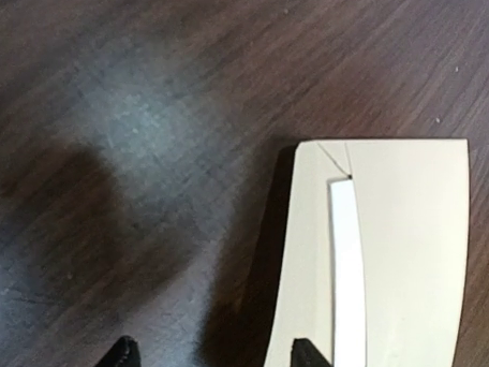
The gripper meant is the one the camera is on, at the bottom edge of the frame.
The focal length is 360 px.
How far ahead of the fingertips, along the gripper's axis, is the envelope at pixel <396, 194>, in millimetres?
=> 76 mm
You're trying to reach the envelope at pixel <396, 194>. Move left or right?
=> Right
How much up-down offset separates the envelope at pixel <396, 194> from the TCP's approach line in the tool frame, in millimetres?
=> 10 mm up
